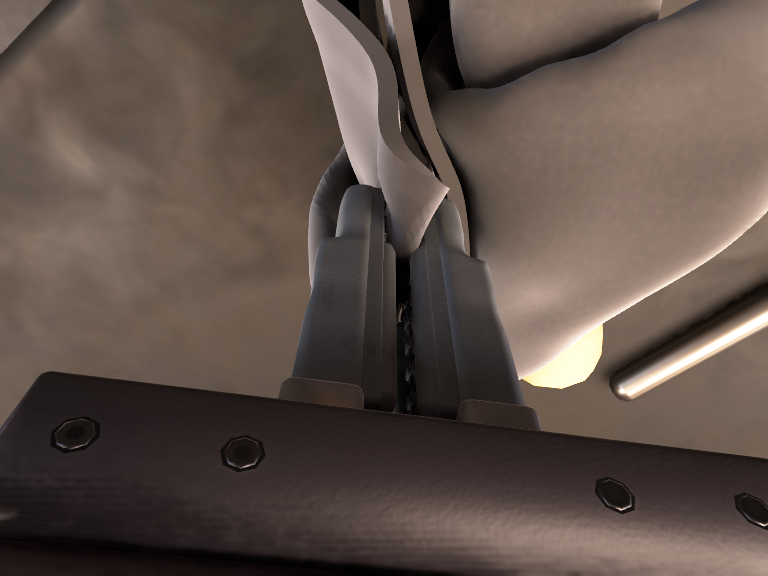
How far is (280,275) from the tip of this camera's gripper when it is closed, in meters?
0.194

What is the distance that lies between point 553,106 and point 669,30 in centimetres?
2.9

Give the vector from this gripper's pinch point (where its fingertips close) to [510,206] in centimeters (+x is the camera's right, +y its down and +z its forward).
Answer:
(3.1, -0.7, -0.8)

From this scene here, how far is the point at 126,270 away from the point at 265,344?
98 millimetres

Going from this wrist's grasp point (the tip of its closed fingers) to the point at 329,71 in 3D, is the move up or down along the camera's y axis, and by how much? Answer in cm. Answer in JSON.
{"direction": "up", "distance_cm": 4.9}

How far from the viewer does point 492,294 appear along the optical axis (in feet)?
0.366

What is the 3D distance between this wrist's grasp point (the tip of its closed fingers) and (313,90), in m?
0.148

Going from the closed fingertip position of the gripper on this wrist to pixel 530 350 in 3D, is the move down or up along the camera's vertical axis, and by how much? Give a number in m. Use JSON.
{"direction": "down", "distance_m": 0.035}

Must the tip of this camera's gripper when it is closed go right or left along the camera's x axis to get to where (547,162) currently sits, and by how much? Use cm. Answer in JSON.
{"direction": "right", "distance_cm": 3.7}

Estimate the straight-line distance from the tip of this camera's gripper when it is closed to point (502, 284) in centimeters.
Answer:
3.7

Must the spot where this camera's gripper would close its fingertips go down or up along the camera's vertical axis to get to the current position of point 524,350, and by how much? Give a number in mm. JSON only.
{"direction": "down", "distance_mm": 35}

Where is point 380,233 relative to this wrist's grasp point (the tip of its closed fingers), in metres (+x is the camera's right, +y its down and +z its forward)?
(-0.003, 0.002, -0.028)

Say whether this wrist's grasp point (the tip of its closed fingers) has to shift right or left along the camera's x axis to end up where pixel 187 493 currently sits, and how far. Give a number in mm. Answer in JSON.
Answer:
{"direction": "left", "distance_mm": 23}

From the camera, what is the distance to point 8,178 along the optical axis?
0.299 metres

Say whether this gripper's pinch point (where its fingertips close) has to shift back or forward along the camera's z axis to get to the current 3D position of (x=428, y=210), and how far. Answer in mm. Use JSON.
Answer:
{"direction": "back", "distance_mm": 37}

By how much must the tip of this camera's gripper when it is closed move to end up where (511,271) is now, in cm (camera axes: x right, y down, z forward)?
(3.4, 1.0, 0.6)

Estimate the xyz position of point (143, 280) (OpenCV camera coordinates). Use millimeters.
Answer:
(-148, -5, 338)

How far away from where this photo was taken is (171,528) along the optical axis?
52 millimetres

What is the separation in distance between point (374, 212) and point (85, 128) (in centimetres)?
22.3

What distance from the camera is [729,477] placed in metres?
0.069
